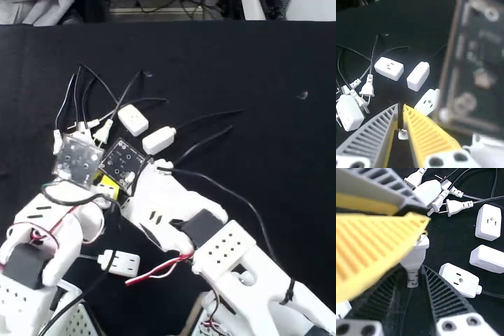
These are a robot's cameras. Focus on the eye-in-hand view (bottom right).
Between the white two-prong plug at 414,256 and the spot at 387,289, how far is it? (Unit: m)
0.03 meters

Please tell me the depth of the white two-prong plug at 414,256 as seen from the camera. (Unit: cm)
11 centimeters

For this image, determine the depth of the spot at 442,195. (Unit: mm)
223 millimeters

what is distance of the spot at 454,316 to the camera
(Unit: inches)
3 inches

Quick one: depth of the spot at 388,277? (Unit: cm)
11 centimeters

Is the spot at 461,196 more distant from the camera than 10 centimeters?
yes

